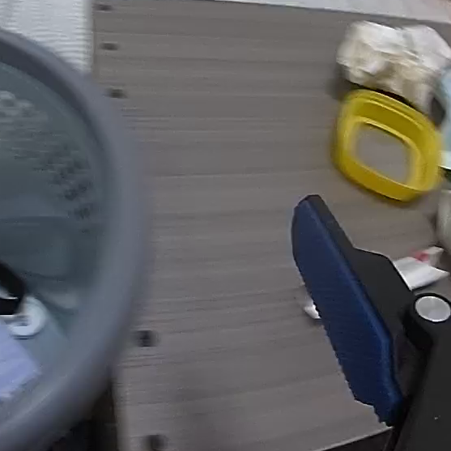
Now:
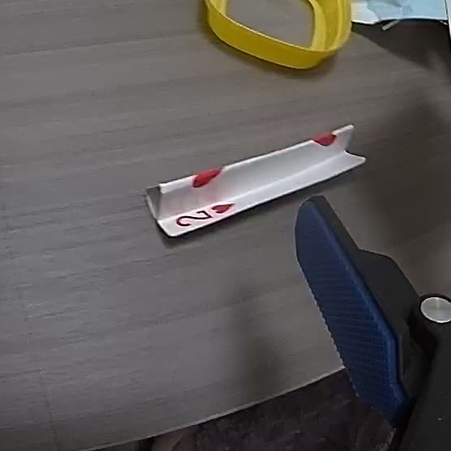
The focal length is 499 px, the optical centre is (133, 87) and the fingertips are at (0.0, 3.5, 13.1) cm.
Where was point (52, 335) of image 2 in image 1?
[230, 386]
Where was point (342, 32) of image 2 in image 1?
[432, 175]
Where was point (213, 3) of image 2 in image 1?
[343, 145]
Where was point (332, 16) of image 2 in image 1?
[427, 161]
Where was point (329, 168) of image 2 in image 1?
[423, 278]
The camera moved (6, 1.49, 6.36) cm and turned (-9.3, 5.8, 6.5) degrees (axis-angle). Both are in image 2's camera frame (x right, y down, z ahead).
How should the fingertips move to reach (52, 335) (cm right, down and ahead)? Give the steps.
Same point in image 1: (230, 386)
Lens distortion: too large to triangulate
Estimated depth ≈ 13.8 cm
Right of the camera ≈ -2.5 cm
Down from the camera ≈ 7.6 cm
Offset = (right, down, depth) − fingertips = (-2.5, 7.6, 13.8) − (0.0, 3.5, 13.1) = (-2.5, 4.1, 0.7) cm
Between the fingers? no
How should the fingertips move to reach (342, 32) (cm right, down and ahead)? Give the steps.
Same point in image 1: (432, 175)
Lens distortion: too large to triangulate
Estimated depth ≈ 22.0 cm
Right of the camera ≈ 9.9 cm
Down from the camera ≈ -2.6 cm
Offset = (right, down, depth) − fingertips = (9.9, -2.6, 22.0) − (0.0, 3.5, 13.1) = (9.9, -6.1, 8.9) cm
Between the fingers? no
